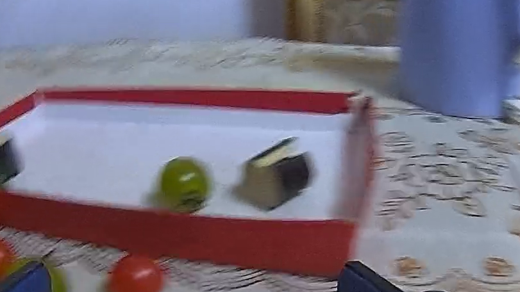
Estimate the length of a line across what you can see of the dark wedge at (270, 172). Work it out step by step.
True span ≈ 3.4 cm
Edge pixels: (259, 153), (287, 201)
Span in pixels = √((287 - 259)² + (201 - 153)²) = 56 px
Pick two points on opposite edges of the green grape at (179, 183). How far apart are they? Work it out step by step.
True span ≈ 3.3 cm
Edge pixels: (157, 180), (212, 189)
Span in pixels = √((212 - 157)² + (189 - 180)²) = 56 px
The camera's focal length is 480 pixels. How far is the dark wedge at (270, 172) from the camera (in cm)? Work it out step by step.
Distance from the camera = focal length · true span / span in pixels = 480 · 3.4 / 56 = 29.1 cm
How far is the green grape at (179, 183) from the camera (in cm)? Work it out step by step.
Distance from the camera = focal length · true span / span in pixels = 480 · 3.3 / 56 = 28.3 cm
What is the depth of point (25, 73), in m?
0.676
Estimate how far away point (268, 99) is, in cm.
39.4
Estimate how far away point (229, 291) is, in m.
0.229
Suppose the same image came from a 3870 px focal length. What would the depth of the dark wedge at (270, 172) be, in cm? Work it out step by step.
Distance from the camera = focal length · true span / span in pixels = 3870 · 3.4 / 56 = 235.0 cm
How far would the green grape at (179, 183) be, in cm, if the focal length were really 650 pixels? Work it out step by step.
Distance from the camera = focal length · true span / span in pixels = 650 · 3.3 / 56 = 38.3 cm
